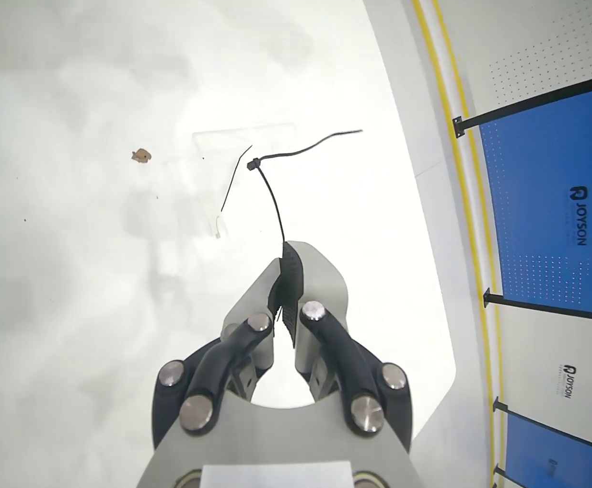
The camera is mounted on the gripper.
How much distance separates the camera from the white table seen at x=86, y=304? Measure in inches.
7

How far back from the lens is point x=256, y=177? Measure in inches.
10

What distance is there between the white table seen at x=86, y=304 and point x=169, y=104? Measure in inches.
7

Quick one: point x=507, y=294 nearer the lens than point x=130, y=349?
no

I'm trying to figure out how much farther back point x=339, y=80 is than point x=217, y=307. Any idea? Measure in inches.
3

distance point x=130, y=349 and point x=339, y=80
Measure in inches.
15

